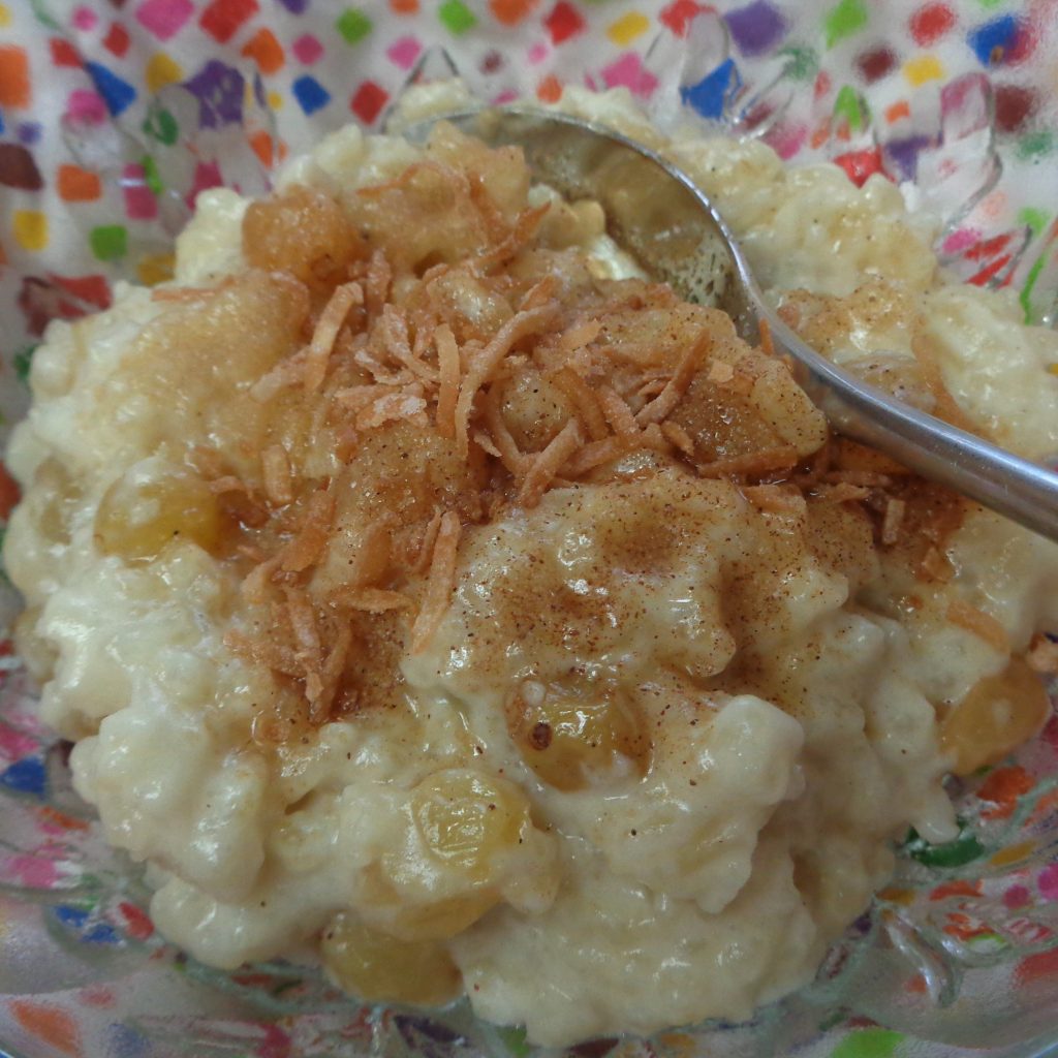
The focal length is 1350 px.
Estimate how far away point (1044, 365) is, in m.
0.163
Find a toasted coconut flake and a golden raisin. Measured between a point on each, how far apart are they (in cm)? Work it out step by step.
Toasted coconut flake: pixel (493, 362), depth ≈ 14.9 cm
Golden raisin: pixel (387, 965), depth ≈ 14.1 cm
Offset in the image plane ≈ 6.5 cm
Depth offset = 14.9 - 14.1 = 0.8 cm
Total distance = √(offset in the image plane² + depth offset²) = √(6.5² + 0.8²) = 6.5 cm
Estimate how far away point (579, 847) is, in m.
0.140
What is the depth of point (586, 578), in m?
0.140
